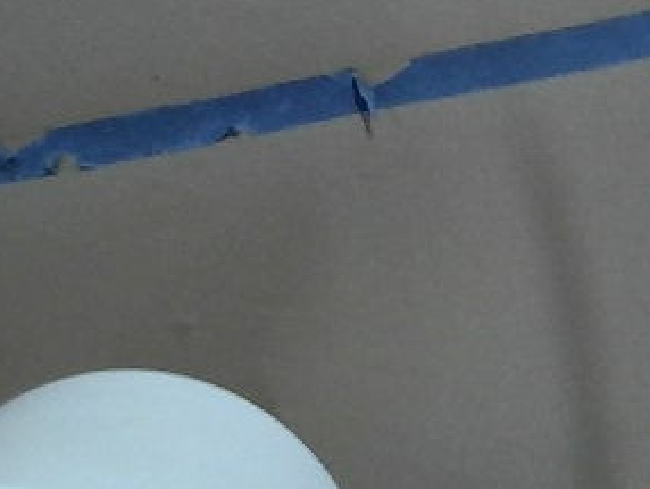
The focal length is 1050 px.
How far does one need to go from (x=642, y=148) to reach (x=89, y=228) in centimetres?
11.8

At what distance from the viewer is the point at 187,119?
0.220 metres

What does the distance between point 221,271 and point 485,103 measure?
0.066 metres

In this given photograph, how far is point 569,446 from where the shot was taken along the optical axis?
0.226 meters

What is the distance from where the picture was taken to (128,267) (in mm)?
221

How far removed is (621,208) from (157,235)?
98 millimetres

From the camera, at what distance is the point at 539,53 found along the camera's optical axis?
22.1 centimetres

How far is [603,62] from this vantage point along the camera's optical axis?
22.2 centimetres

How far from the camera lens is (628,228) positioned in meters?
0.224

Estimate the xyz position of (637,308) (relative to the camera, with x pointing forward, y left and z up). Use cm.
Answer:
(22.5, -6.5, -1.3)

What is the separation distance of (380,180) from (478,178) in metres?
0.021

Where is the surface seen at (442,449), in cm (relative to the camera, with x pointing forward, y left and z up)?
(22.5, -2.4, -4.3)

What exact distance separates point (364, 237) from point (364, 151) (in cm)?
1.8

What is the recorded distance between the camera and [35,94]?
21.9 centimetres

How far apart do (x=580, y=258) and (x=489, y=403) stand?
36 millimetres

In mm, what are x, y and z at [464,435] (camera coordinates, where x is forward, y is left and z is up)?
(225, -29, -40)

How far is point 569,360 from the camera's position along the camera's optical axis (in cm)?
22.5

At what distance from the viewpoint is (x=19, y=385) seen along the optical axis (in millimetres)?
222
